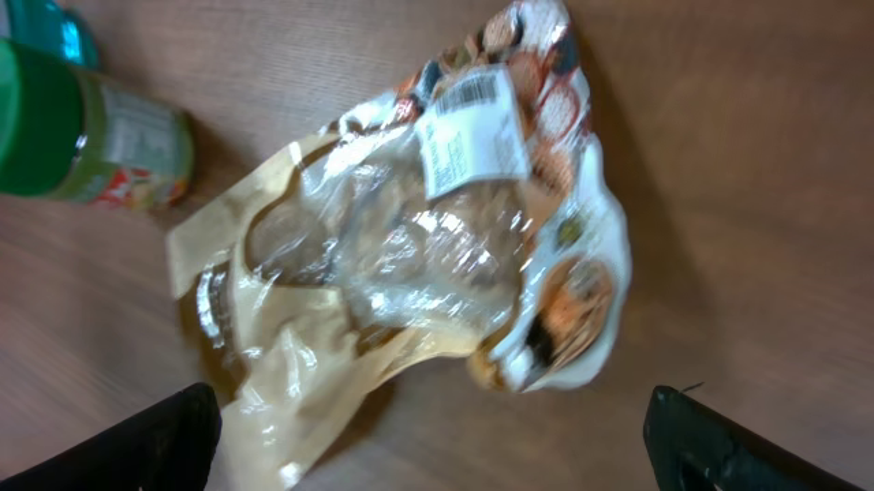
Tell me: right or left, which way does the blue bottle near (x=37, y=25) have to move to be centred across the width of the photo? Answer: right
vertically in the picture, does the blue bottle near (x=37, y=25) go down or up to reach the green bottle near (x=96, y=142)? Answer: down
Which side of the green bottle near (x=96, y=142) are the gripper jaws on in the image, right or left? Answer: right
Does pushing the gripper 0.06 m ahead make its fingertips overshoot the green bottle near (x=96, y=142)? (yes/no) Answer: no
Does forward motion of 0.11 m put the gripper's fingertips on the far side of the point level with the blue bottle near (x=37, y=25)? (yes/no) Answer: no
